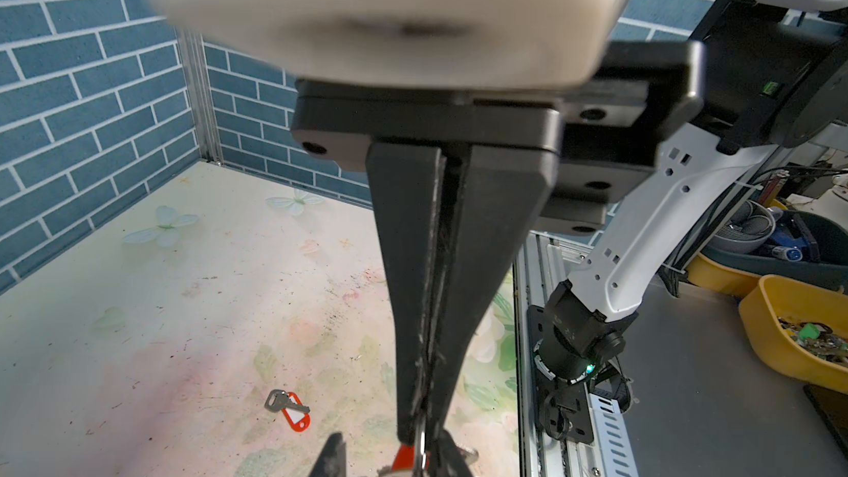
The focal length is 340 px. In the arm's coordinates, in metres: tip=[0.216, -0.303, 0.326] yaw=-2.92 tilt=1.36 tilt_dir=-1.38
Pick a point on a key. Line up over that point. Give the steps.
Key: at (278, 402)
Going straight down, the gripper lands at: (382, 446)
Offset right in the image ≈ -0.082 m
Offset up in the image ≈ 0.174 m
Image right, in the arm's axes = (cos(yaw), sin(yaw)) = (cos(-2.92), sin(-2.92)) = (-0.976, -0.220)
Image up, in the arm's axes = (-sin(yaw), cos(yaw)) = (0.220, -0.976)
Move = offset right × image right + offset up × image up = -0.082 × (-0.976, -0.220) + 0.174 × (0.220, -0.976) = (0.118, -0.152) m
Target = tip + move = (0.216, -0.303) + (0.118, -0.152) = (0.334, -0.455) m
Length of the move = √(0.118² + (-0.152)²) = 0.192 m
Lined up before the move (within 0.02 m)? 0.192 ≥ 0.02, so no
